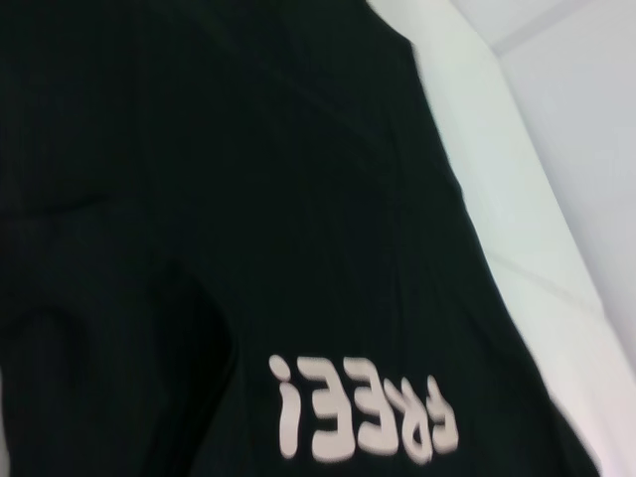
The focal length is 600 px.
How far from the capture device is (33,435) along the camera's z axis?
19.4 centimetres

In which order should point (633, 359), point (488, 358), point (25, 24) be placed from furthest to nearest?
point (633, 359) → point (488, 358) → point (25, 24)

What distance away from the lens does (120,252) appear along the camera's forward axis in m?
0.258

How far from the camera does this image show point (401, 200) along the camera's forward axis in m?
0.515

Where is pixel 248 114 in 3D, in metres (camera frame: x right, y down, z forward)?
(-0.040, -0.082, 0.389)

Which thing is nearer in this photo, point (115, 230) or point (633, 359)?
point (115, 230)

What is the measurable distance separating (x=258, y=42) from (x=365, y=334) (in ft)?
0.735

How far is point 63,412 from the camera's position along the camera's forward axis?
204 millimetres

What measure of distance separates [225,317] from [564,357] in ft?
1.623

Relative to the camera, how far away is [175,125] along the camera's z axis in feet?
1.069

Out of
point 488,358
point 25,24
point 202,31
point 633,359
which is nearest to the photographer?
point 25,24

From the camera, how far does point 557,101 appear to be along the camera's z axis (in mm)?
1020

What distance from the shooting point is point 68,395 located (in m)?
0.209

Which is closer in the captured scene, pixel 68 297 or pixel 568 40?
pixel 68 297

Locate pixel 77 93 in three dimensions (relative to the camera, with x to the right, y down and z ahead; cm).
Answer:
(-10.8, -6.8, 28.1)

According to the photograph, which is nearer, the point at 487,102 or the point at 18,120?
the point at 18,120

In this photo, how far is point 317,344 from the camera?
33.3cm

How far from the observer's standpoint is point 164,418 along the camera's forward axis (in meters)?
0.233

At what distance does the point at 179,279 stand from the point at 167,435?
0.239ft

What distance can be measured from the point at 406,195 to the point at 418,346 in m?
0.158

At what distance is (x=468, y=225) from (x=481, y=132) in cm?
26.0

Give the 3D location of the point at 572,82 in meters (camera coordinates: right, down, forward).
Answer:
(0.431, -0.262, 1.008)

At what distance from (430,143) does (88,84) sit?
0.415 metres
